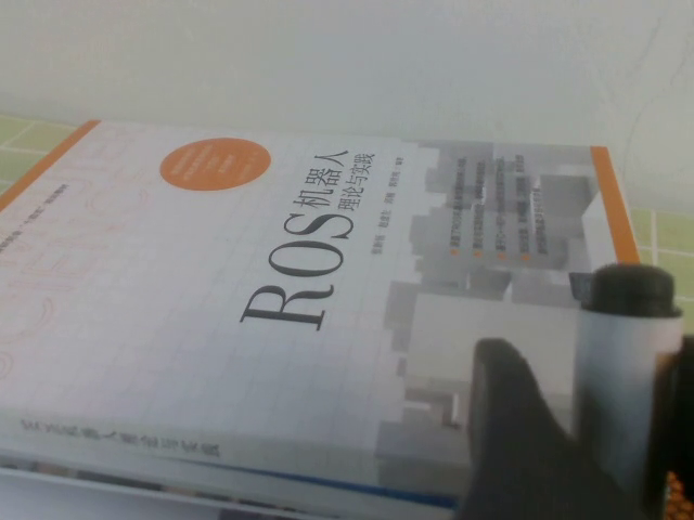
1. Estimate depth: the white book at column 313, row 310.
0.224 metres
